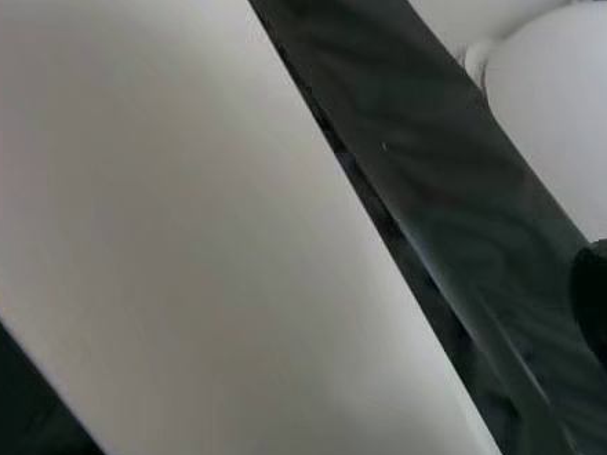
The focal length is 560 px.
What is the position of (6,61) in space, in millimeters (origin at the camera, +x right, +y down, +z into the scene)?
(-45, -25, 88)

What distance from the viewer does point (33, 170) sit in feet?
0.283

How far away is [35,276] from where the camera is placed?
8.4cm

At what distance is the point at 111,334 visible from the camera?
3.29 inches

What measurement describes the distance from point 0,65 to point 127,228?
0.102 ft

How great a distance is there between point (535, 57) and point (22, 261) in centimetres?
99.0

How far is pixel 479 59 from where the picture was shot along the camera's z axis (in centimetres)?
90.2

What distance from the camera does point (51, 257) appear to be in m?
0.085

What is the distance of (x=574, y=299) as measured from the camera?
0.305 ft

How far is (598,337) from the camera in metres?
0.084

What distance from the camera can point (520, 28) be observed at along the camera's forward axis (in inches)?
34.59

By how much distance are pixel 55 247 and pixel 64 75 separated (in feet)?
0.088

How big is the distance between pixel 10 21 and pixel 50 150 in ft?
0.071

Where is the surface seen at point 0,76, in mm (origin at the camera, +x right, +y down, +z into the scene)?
(-45, -23, 87)

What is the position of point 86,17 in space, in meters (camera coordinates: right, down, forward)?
(-0.035, -0.034, 0.091)

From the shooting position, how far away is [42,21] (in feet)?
0.294

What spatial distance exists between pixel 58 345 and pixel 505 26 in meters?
0.907
